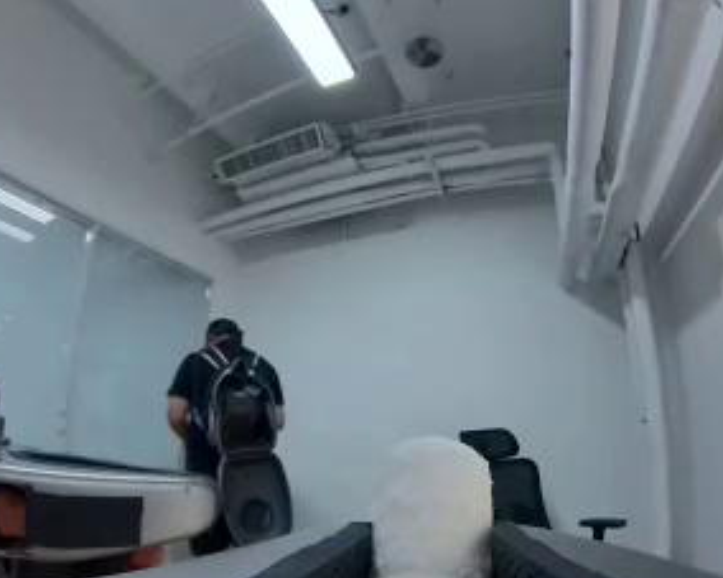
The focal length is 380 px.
- Given the surface at (558,390) and the surface at (220,154), return the one closer to the camera.
- the surface at (558,390)
- Given the surface at (283,291) and the surface at (553,388), return the one closer to the camera.
- the surface at (553,388)
- From where this photo was taken, how far away is the surface at (131,57)?
- 8.1ft
- Estimate the distance that separates the surface at (360,383) and the surface at (131,57).
- 9.3ft
- Tell me how far into the scene the surface at (296,395) sits, measured from the camera.
- 9.1ft
- Depth estimate for the surface at (360,383), please.
- 8.5ft
